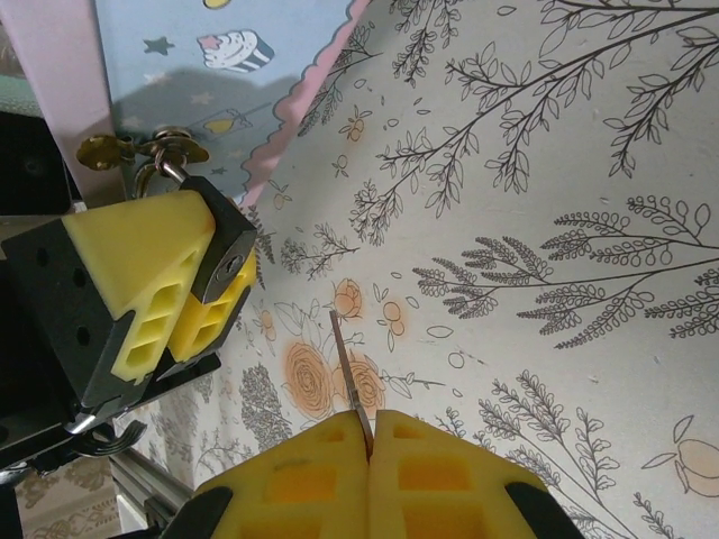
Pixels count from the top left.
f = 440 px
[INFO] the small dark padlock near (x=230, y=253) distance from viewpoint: 13.7 cm
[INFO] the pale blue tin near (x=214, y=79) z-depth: 11.9 cm
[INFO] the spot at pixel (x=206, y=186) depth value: 13.6 cm
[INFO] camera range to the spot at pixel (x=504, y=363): 13.6 cm
